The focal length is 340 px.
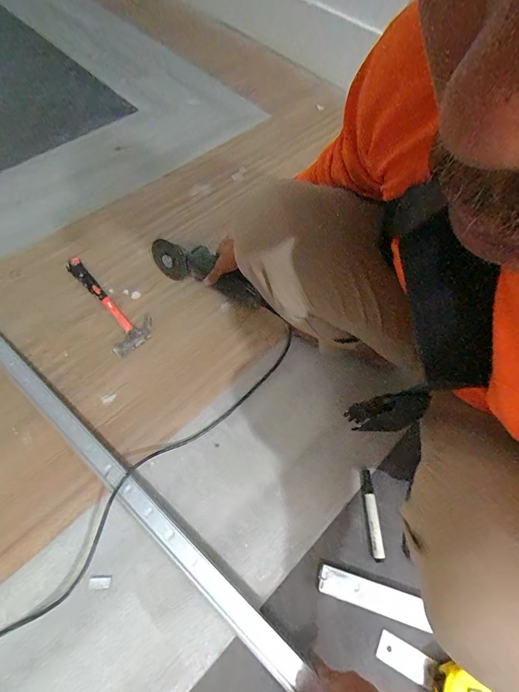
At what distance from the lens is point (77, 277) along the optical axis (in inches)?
29.55

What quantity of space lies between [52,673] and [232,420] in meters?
0.441

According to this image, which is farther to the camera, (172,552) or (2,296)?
(2,296)

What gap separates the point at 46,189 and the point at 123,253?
29.5cm

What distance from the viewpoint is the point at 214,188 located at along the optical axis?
3.043 ft

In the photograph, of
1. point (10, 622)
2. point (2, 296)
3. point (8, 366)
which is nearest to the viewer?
point (10, 622)

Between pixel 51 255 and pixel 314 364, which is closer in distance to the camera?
pixel 314 364

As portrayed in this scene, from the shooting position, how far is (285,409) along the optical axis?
668mm

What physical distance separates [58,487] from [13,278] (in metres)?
0.474

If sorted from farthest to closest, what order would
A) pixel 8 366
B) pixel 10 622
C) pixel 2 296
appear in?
1. pixel 2 296
2. pixel 8 366
3. pixel 10 622

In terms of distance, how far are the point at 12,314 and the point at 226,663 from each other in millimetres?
758

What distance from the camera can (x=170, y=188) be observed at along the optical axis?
0.921m

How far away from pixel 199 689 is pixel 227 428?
0.374 metres

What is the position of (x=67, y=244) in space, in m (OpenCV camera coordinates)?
(-0.462, -0.244, 0.807)

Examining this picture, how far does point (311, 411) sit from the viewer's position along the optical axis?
26.30 inches

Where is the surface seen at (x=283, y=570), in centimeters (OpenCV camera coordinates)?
(3.9, 36.5, 54.4)

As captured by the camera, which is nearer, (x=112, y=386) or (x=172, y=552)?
(x=172, y=552)

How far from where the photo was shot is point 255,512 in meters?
0.590

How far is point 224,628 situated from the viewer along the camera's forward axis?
1.676ft

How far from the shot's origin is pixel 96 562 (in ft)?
1.736

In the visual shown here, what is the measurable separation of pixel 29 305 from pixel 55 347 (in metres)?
0.130

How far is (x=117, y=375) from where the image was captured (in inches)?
27.07

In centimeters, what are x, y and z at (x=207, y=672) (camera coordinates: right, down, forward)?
(-7.7, 47.9, 49.1)
